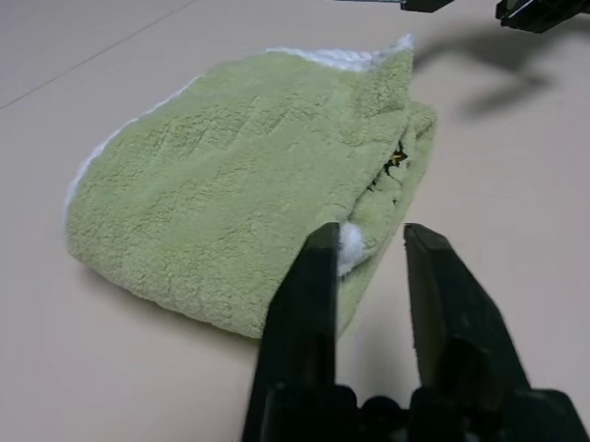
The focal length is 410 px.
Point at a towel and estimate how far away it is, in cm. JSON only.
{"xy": [194, 208], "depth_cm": 18.0}
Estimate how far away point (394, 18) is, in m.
0.426
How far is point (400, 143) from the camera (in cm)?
21.9
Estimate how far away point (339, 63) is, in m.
0.242
